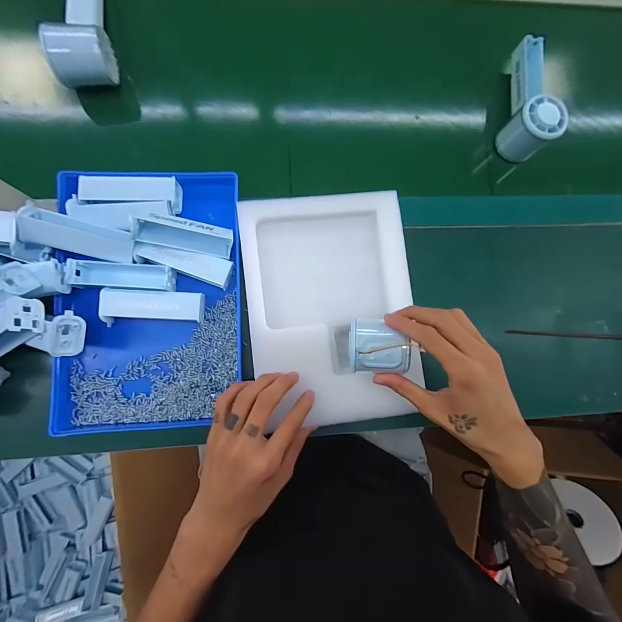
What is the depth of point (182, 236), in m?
0.32
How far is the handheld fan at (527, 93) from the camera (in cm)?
42.0
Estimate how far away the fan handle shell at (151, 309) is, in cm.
34.6
